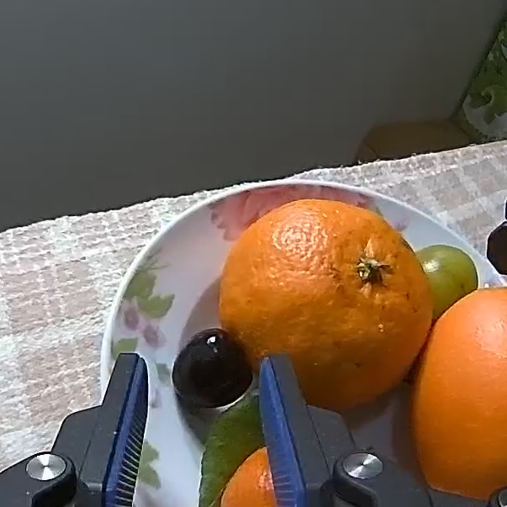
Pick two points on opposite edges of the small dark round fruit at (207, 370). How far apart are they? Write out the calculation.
Physical size ≈ 2.4 cm
Edge pixels: (174, 388), (243, 353)
Size in the image = √((243 - 174)² + (388 - 353)²) = 77 px
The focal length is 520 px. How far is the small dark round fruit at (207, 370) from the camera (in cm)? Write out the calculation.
Depth = focal length · physical size / size in the image = 520 · 2.4 / 77 = 16.2 cm
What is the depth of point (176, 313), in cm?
17.9
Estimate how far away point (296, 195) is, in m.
0.217
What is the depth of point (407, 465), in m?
0.170
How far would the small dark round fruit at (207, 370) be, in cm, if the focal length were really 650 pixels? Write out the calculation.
Depth = focal length · physical size / size in the image = 650 · 2.4 / 77 = 20.3 cm
